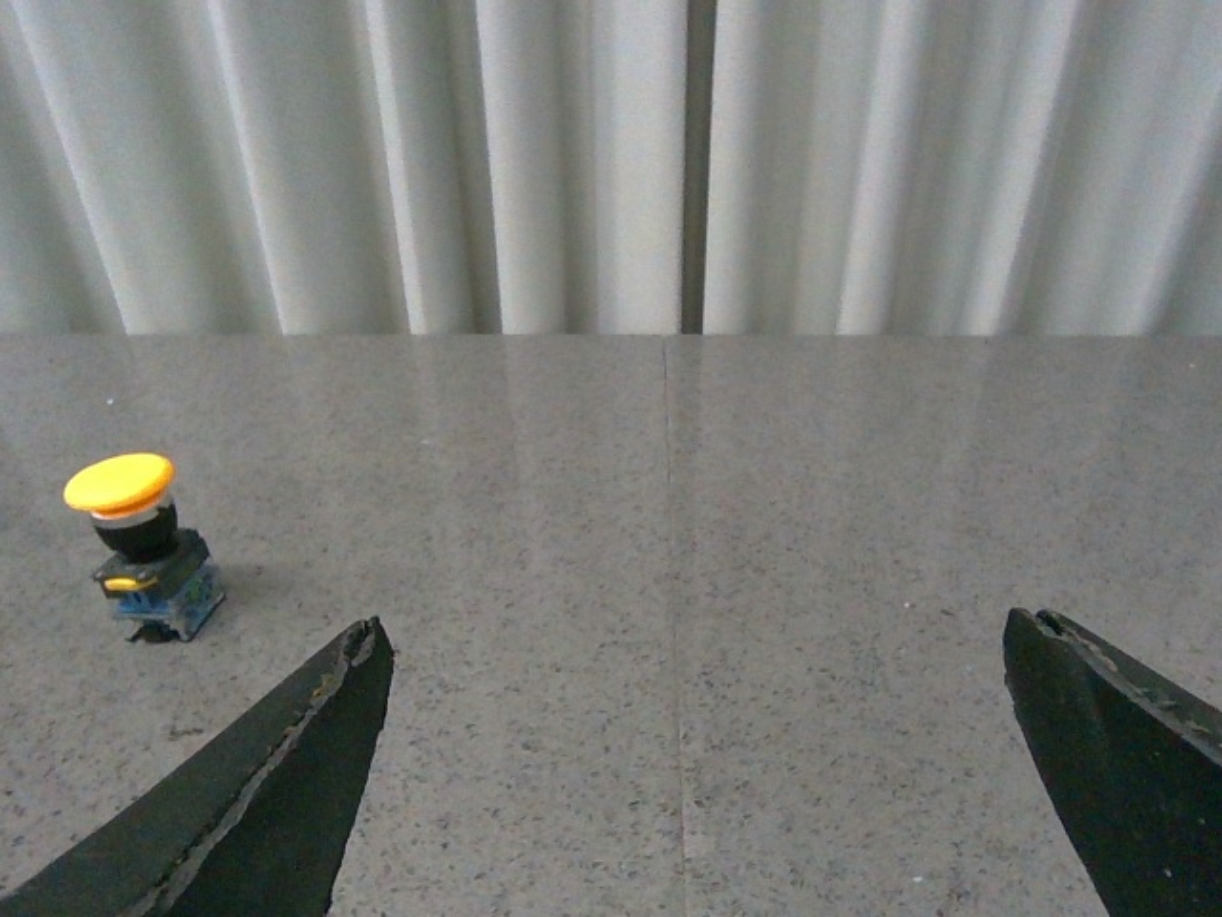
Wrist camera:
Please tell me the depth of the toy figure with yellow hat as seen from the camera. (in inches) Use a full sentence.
In camera coordinates, the toy figure with yellow hat has a depth of 12 inches.

